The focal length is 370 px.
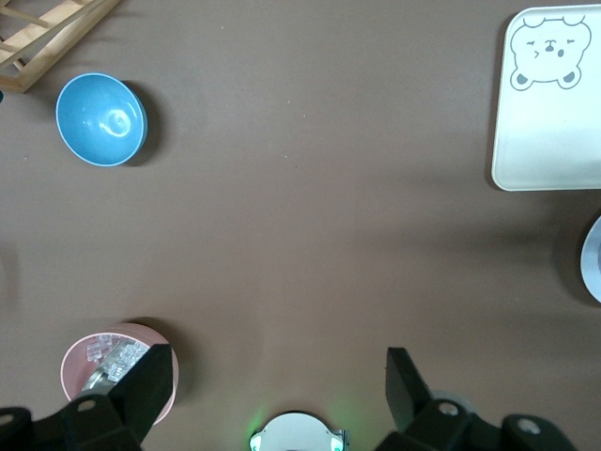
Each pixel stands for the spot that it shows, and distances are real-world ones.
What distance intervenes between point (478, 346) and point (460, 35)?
0.533m

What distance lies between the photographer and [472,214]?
2.007 feet

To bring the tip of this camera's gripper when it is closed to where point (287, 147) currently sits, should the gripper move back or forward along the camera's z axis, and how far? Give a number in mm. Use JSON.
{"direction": "forward", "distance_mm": 430}

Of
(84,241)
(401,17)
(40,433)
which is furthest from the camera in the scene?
(84,241)

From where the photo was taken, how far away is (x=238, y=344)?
68.8 centimetres

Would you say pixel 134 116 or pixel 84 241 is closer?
pixel 134 116

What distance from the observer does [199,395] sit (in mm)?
720

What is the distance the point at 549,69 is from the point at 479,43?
0.377ft

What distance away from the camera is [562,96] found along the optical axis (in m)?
0.558

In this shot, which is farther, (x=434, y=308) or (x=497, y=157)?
(x=434, y=308)

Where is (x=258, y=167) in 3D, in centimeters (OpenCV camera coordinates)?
(-7.4, -10.3, 60.4)

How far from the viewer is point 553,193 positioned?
59.8 cm

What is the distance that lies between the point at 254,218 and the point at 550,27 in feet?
1.766

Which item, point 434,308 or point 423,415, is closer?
point 423,415

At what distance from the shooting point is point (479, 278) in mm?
639

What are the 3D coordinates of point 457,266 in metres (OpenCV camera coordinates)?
(0.270, 0.064, 0.635)

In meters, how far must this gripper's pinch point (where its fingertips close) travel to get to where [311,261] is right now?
0.478

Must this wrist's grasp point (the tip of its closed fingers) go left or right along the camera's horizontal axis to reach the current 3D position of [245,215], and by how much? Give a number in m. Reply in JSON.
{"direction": "left", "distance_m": 0.089}

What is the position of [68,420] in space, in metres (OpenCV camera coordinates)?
(-0.065, 0.053, 0.099)

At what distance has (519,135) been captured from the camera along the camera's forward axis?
575 millimetres

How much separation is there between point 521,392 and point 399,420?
28.57 inches

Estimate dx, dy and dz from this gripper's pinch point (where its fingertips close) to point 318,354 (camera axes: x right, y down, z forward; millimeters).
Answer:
(39, 174, 523)

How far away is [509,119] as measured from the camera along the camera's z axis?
57.0 cm

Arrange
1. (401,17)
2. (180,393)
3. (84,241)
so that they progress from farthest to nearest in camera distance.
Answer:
(180,393) > (84,241) > (401,17)

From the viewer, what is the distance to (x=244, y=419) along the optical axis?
0.730 meters

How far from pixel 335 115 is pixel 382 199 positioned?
0.158 m

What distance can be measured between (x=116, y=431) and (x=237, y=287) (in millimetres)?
578
